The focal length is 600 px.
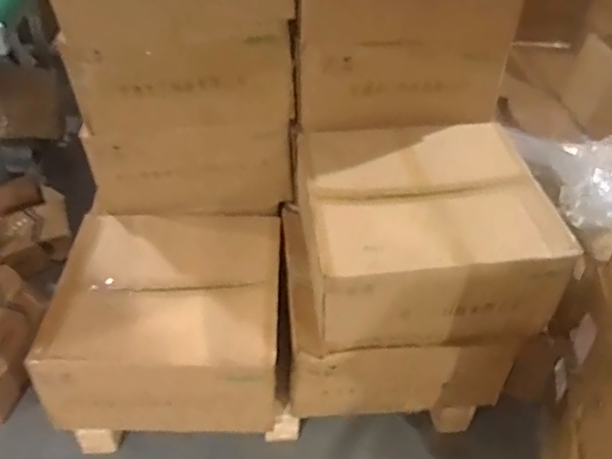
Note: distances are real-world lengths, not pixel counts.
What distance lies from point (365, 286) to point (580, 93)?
1.371 metres

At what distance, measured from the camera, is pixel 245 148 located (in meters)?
1.619

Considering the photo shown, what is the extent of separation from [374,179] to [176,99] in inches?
21.46

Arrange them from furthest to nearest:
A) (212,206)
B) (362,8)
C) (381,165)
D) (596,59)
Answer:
1. (596,59)
2. (212,206)
3. (381,165)
4. (362,8)

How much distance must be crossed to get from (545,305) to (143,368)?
939mm

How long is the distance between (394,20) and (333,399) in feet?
3.118

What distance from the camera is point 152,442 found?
160.1 cm

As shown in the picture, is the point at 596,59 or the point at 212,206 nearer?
the point at 212,206

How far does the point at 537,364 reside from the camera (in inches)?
65.38

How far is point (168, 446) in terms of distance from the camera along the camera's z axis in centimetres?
161.1

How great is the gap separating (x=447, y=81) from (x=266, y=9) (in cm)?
51.1

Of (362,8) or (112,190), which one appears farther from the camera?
(112,190)

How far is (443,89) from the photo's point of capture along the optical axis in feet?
5.167

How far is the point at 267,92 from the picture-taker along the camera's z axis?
1522 mm

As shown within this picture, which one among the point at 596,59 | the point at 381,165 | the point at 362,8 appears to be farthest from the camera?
the point at 596,59

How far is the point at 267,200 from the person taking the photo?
1.726m

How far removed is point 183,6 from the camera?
1345mm

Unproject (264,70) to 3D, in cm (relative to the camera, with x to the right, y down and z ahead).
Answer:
(-10.2, -39.5, 148.4)

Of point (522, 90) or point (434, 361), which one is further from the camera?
point (522, 90)

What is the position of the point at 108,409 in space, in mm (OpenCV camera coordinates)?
(-493, 450, 1489)

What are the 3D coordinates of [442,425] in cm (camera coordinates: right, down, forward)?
(37.8, 54.3, 164.9)

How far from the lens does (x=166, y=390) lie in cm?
145.4

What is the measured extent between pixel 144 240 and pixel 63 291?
0.817ft
